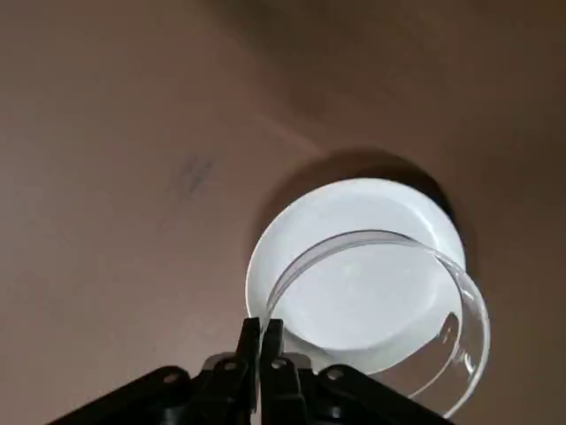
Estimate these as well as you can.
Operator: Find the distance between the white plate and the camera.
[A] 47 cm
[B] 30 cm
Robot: B
